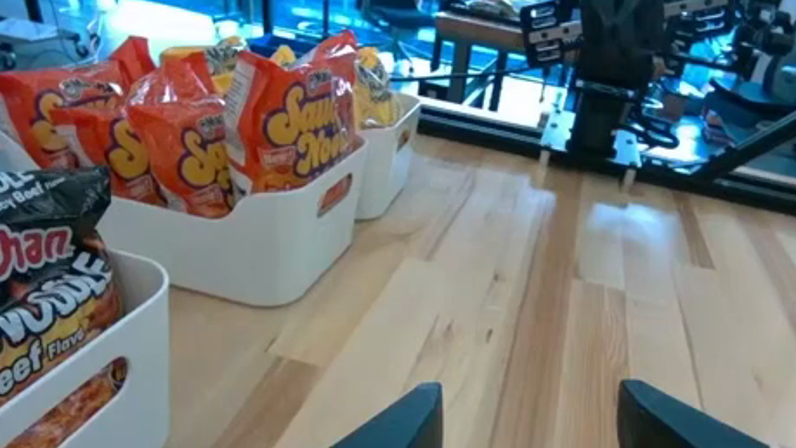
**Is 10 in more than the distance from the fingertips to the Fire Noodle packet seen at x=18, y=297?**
yes

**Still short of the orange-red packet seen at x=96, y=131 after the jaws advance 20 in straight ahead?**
no

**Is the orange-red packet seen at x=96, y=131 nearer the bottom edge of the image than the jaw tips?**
no

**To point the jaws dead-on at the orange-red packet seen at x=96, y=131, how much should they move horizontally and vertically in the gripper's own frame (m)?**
left by 0.226 m, up by 0.043 m

